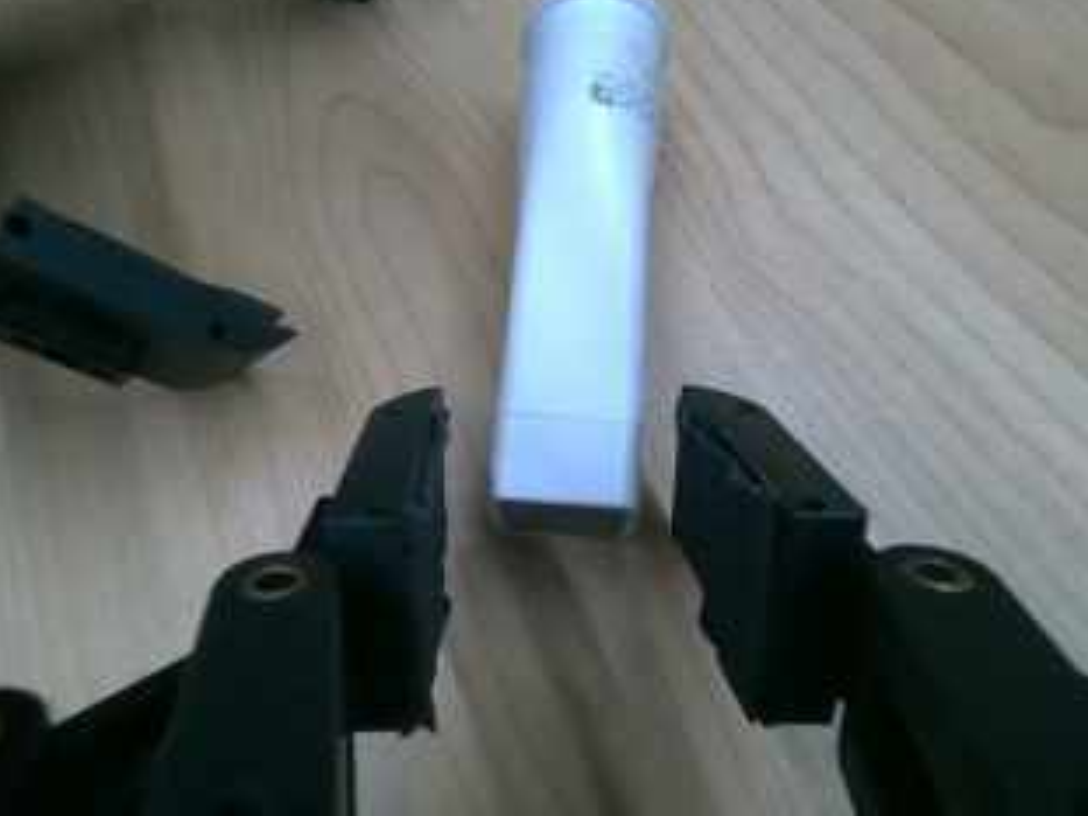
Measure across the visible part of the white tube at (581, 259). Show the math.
True span ≈ 1.8 cm
Opposite edges: (516, 255), (645, 263)
Apparent span = √((645 − 516)² + (263 − 255)²) = 129 px
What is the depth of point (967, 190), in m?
0.131
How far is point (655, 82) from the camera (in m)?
0.121
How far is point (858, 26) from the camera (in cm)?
14.9
